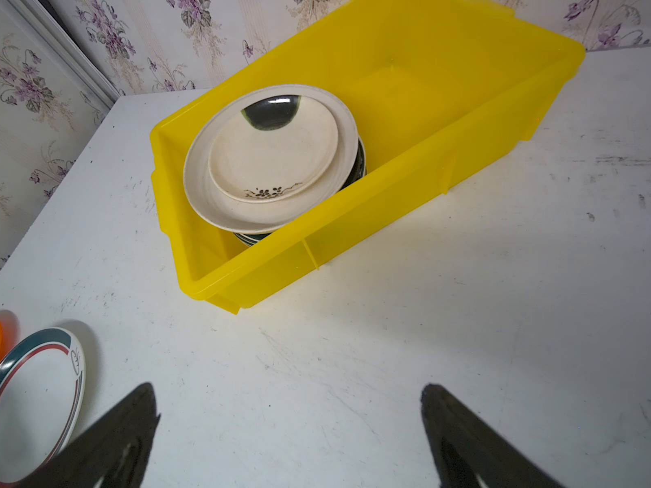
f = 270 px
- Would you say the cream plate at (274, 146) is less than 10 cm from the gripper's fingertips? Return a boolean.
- false
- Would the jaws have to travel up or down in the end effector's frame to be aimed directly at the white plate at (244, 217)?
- down
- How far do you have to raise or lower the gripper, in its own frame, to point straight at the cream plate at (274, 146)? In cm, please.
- up 3.5 cm
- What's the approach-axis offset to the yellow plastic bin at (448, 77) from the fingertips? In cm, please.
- 31.1 cm
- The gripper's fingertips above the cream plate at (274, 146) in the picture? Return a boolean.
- false
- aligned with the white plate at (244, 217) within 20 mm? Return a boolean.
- false
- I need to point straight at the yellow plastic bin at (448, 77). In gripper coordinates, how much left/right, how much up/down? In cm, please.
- right 19.7 cm, up 10.5 cm
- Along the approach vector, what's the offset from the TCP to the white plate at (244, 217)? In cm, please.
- 21.5 cm
